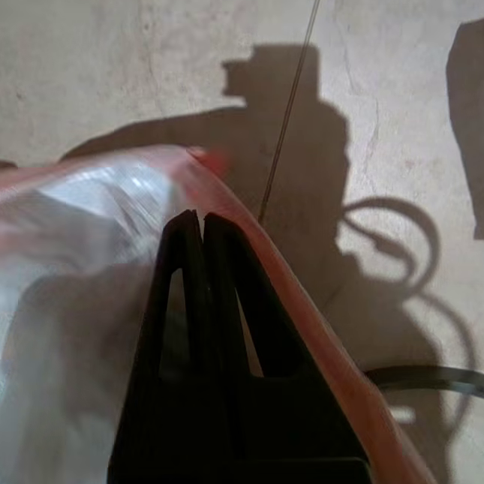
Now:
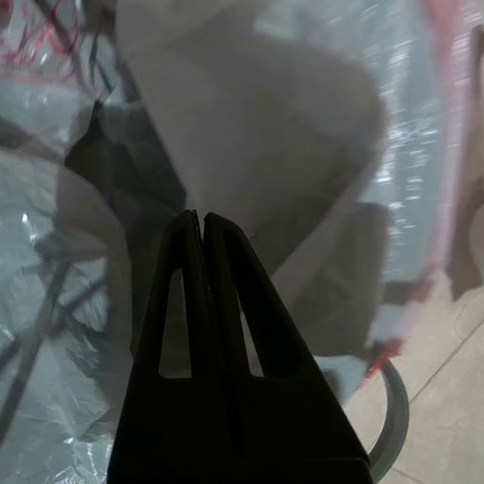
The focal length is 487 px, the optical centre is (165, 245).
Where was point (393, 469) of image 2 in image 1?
out of view
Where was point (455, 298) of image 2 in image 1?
out of view
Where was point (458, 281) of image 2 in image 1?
out of view
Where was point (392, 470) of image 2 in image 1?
out of view
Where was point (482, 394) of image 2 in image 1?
out of view
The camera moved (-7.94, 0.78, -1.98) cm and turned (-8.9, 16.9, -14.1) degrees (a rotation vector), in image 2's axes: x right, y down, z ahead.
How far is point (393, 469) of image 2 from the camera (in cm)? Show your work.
Match in image 1: out of view, so can't triangulate
Depth by eye ≈ 51.5 cm
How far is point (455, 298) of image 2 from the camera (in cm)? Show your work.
Match in image 1: out of view, so can't triangulate
Depth by eye ≈ 45.3 cm
